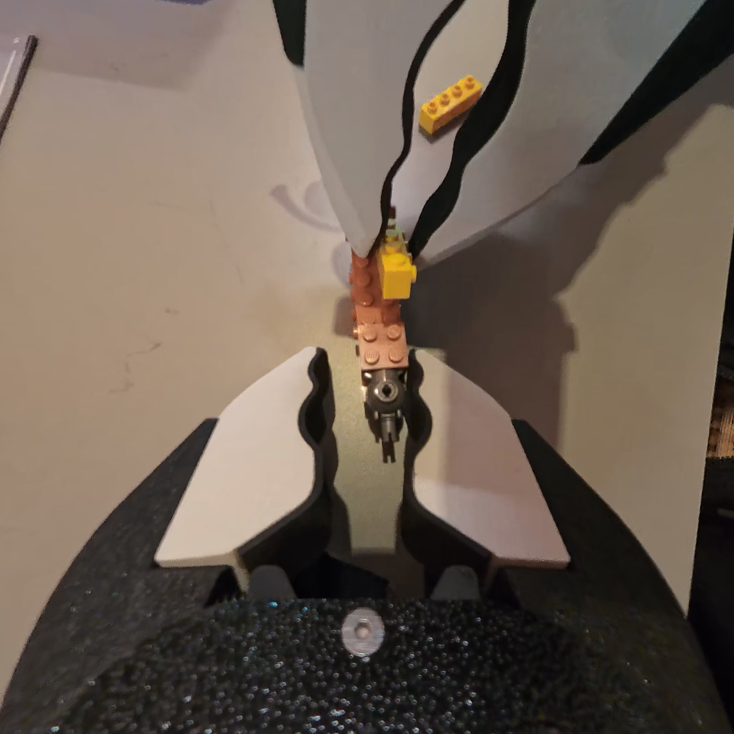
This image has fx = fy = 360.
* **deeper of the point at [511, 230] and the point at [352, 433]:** point at [511, 230]
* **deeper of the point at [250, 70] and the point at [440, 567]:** point at [250, 70]
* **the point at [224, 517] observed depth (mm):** 67
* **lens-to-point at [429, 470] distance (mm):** 77
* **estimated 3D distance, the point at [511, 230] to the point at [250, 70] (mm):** 160
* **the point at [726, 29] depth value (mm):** 64
